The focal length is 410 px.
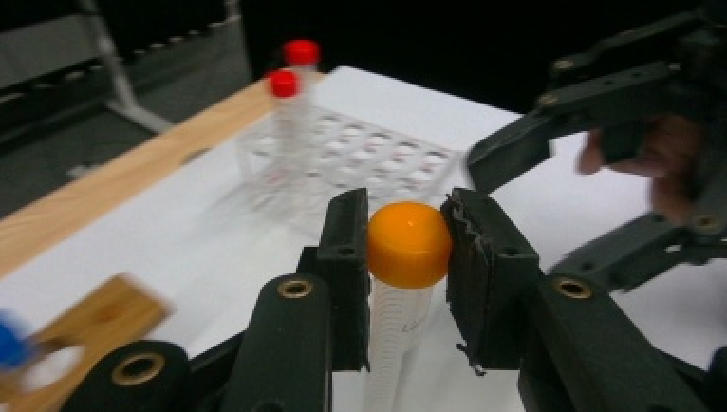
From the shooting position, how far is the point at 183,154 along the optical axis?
1.509ft

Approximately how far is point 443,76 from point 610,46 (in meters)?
0.977

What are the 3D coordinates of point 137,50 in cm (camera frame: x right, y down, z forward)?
(-113.6, -78.3, 209.0)

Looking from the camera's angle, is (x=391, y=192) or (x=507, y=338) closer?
(x=507, y=338)

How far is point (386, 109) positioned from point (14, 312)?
39.3 centimetres

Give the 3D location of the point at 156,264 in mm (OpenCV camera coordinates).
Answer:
(-158, 45, 316)

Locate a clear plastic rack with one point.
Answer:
(348, 164)

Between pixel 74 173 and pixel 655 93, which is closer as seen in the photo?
pixel 655 93

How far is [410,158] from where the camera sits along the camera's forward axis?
0.305 meters

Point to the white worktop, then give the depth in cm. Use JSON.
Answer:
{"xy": [205, 240], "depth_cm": 33.7}

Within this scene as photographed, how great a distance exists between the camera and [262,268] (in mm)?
315

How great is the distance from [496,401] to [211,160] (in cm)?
33.5

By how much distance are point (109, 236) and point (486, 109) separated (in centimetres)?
41.9

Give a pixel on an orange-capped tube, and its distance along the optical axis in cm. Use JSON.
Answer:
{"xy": [403, 268], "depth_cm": 8.5}

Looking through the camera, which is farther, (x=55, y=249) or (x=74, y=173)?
(x=74, y=173)

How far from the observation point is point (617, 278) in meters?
0.133

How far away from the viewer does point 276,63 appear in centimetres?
151.7

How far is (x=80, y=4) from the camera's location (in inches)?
55.29

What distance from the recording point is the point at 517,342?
7.5cm

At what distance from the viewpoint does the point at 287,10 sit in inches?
55.28
